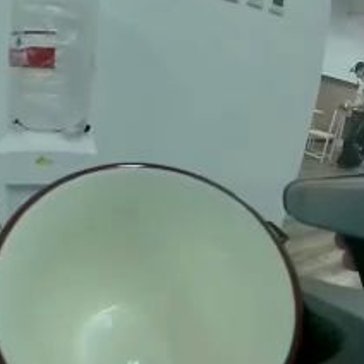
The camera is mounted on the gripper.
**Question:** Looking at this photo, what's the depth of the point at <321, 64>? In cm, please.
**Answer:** around 130.3cm

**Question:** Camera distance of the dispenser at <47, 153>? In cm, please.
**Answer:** around 64.3cm

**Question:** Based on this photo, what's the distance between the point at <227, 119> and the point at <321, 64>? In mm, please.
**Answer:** around 690mm

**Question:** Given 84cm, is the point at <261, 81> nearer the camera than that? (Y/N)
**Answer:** N

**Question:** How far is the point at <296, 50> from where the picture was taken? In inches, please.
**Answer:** around 46.8in

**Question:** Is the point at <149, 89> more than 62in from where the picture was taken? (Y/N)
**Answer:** N

